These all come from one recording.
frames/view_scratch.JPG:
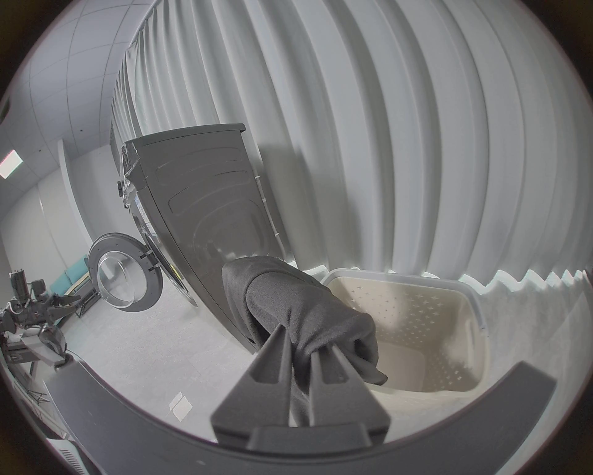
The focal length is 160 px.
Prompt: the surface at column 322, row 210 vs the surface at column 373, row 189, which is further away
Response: the surface at column 322, row 210

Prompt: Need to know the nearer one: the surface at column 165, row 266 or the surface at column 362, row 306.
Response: the surface at column 362, row 306

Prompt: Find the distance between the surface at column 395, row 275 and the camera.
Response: 35.5 centimetres

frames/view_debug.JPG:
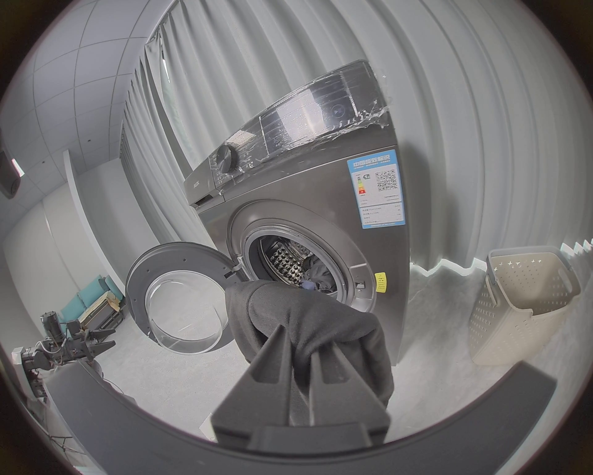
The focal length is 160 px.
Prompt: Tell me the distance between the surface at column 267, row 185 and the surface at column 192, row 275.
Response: 38.5 centimetres

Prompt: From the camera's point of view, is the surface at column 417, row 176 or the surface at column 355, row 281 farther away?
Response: the surface at column 417, row 176

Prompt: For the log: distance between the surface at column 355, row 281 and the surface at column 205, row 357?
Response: 101.9 centimetres

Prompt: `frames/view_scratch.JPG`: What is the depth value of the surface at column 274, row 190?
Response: 75.1 centimetres

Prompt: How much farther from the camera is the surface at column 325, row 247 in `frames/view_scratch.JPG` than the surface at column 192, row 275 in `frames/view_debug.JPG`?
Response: 36.1 centimetres

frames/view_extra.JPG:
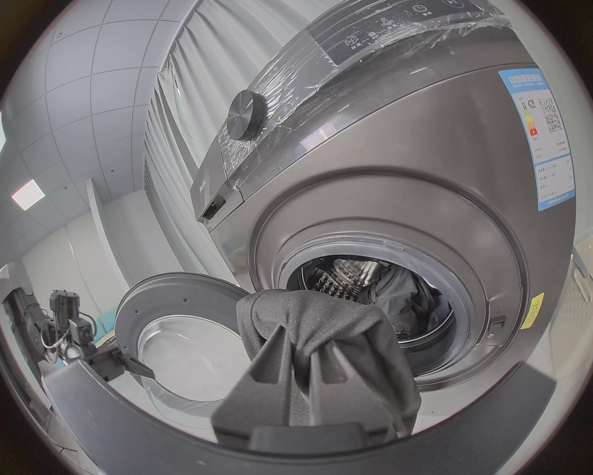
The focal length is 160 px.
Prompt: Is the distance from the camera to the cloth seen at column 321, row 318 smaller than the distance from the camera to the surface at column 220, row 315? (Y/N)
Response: Y

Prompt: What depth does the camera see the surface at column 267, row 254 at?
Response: 27.8 centimetres

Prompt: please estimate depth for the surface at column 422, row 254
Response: 12.8 centimetres

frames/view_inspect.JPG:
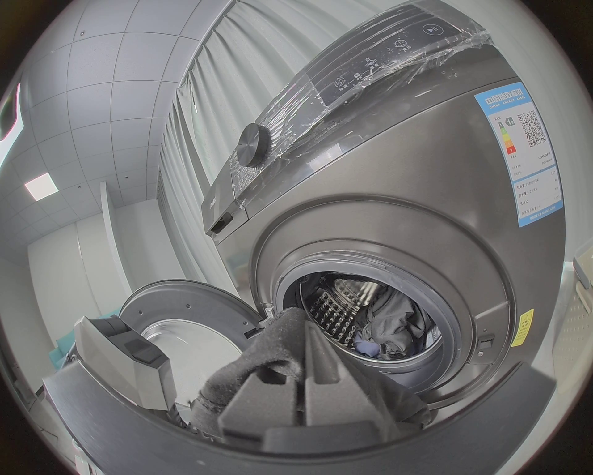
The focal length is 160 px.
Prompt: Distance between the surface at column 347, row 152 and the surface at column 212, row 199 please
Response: 30.8 centimetres

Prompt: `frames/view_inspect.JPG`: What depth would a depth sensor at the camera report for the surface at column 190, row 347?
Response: 27.5 centimetres

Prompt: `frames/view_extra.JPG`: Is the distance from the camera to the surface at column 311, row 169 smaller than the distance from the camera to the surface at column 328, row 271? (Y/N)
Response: Y

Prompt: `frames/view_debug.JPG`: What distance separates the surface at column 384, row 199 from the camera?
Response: 21.1 centimetres

